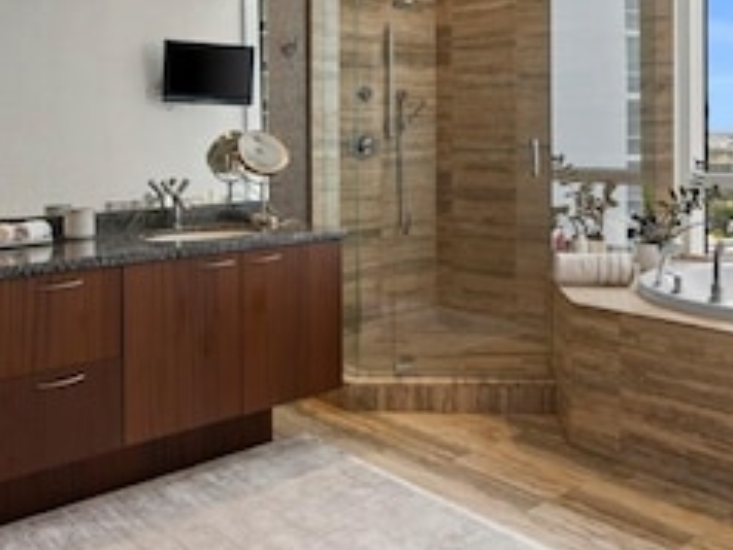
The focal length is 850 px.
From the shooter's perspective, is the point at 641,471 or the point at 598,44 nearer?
the point at 641,471

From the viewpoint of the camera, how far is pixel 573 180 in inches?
158

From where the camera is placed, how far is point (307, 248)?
340cm

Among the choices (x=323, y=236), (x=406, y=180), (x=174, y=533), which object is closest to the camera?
(x=174, y=533)

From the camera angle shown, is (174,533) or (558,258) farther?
(558,258)

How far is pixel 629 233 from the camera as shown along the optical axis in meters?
3.95

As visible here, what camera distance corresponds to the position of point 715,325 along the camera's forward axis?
292 centimetres

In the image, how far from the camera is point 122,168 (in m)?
3.32

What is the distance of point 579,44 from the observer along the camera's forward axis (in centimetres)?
401

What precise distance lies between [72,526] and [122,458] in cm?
32

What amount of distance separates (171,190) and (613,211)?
2.08 m

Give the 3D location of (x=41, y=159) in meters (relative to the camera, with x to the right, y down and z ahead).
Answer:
(-1.19, -0.44, 3.12)

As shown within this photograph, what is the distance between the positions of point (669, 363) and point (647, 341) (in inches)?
4.2

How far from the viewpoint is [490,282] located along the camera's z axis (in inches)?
168

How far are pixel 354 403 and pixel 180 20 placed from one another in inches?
71.2

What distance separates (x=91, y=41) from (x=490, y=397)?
7.20 feet

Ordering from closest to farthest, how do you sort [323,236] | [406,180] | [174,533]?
[174,533], [323,236], [406,180]

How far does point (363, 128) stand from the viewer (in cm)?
396

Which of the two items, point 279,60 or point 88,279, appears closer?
point 88,279

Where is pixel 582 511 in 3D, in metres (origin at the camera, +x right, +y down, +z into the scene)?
(0.70, 0.73, 2.85)

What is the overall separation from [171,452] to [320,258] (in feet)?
2.93

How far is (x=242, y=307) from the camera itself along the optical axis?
10.6 feet

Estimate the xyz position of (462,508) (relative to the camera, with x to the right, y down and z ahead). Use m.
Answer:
(0.31, 0.72, 2.89)
